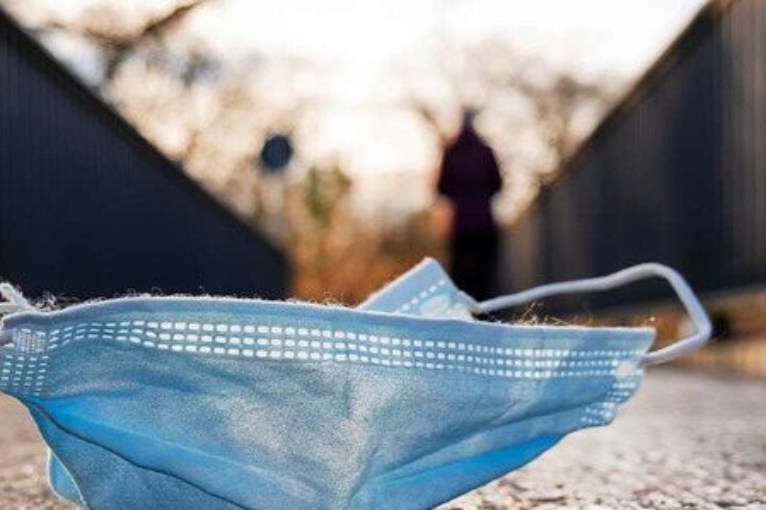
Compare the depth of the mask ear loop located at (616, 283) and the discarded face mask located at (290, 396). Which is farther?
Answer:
the mask ear loop
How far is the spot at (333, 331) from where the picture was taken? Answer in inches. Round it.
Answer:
21in
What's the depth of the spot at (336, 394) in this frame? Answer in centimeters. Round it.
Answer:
52cm
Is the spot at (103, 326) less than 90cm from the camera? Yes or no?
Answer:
yes
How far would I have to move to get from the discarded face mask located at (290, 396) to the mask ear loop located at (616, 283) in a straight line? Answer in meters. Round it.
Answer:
0.14m
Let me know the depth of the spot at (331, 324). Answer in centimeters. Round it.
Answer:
52cm
